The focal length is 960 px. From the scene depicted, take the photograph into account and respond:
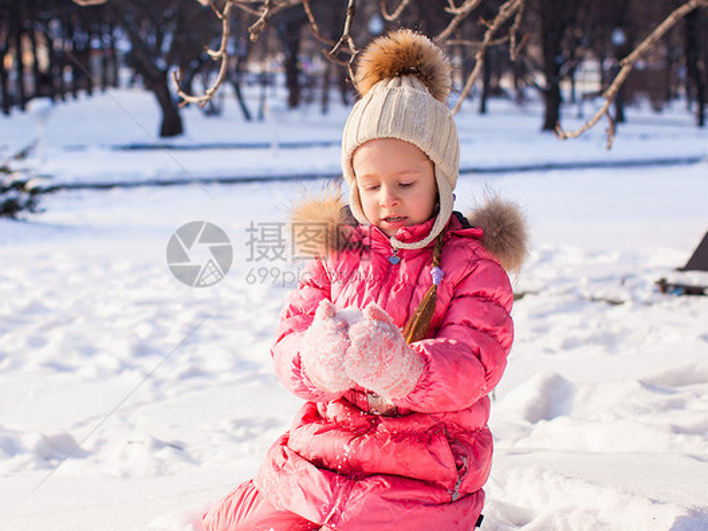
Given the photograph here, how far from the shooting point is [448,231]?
7.63ft

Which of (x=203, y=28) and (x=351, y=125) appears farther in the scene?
(x=203, y=28)

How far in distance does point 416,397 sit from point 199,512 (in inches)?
31.8

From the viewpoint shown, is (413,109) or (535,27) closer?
(413,109)

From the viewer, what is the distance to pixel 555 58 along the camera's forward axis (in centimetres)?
2633

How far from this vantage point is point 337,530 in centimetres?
214

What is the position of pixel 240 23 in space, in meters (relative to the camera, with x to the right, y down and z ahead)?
(-2.62, -5.61, 22.16)

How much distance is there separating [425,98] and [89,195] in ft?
35.4

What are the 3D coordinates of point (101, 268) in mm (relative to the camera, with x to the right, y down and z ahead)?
(-1852, 26, 6951)

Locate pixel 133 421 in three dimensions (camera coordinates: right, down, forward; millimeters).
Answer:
(-869, 617, 3755)

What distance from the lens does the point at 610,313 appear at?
17.8 ft

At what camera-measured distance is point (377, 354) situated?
1.97 metres

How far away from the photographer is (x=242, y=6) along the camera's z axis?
4250 mm

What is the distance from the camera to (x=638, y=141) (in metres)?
24.3

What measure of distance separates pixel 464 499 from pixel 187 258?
126 centimetres

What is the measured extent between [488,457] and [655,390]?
1.80m

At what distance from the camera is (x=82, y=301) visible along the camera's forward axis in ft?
19.0

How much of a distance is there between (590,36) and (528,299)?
28786mm

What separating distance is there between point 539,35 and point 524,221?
1054 inches

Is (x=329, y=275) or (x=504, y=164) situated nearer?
(x=329, y=275)

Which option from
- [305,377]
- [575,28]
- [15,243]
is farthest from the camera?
[575,28]

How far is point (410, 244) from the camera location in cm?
228

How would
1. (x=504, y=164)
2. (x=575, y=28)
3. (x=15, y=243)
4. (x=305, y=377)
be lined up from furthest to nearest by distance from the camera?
(x=575, y=28) → (x=504, y=164) → (x=15, y=243) → (x=305, y=377)
